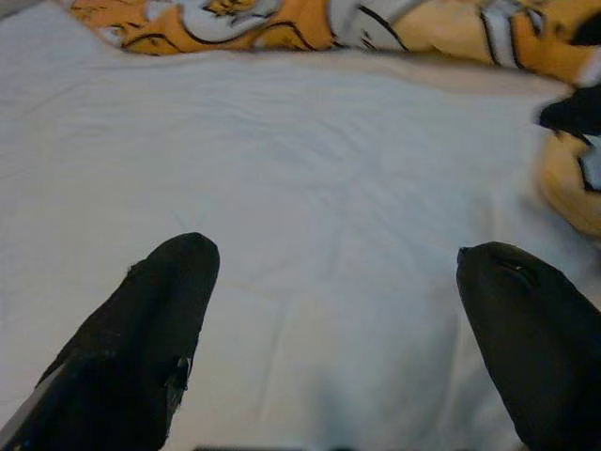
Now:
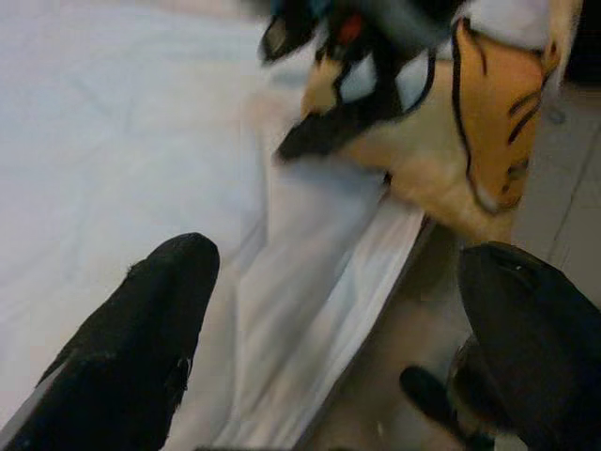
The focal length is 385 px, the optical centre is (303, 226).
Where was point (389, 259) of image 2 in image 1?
hidden
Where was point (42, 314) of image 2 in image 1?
[313, 294]
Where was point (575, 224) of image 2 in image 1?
out of view
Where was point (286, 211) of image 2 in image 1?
hidden
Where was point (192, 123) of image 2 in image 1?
[429, 181]
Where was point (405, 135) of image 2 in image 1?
out of view
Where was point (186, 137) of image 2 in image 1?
[424, 191]
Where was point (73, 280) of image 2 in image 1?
[335, 276]
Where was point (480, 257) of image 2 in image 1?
on the gripper
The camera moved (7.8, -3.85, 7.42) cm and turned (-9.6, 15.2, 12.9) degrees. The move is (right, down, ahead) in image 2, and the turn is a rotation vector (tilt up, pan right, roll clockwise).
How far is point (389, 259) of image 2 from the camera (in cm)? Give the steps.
Same point in image 1: hidden, so can't triangulate
Estimated depth ~ 30.3 cm
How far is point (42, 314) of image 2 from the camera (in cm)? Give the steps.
Same point in image 1: (313, 294)
Lens distortion: small
Corrected for the turn = (313, 294) rotated by (9.6, -15.2, -12.9) degrees = (218, 237)
Disparity in x = 218 - 42 = 176 px
Pixels from centre = 218 - 303 = -85 px
Depth = (focal length * move right - pixels from centre * move ahead) / disparity = (385 * 7.8 - (-85) * 7.42) / 176 = (3003 - (-630.7)) / 176 = 3633.7 / 176 = 20.6 cm
